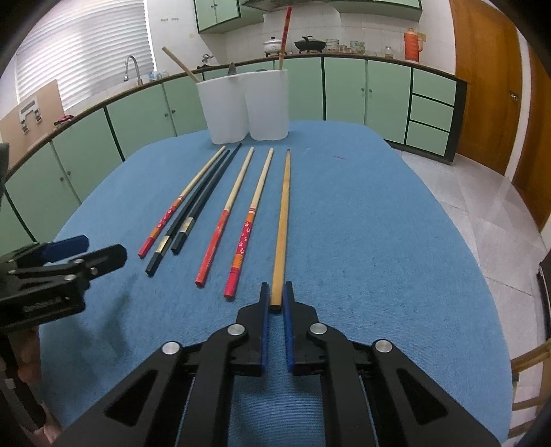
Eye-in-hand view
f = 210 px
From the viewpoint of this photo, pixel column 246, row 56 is 1948 mm away.
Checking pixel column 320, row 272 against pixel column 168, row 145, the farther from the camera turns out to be pixel column 168, row 145.
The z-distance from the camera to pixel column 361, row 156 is 268 mm.
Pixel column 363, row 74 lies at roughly 1200 mm from the camera.
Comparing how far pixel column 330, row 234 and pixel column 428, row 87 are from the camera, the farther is pixel column 428, row 87.
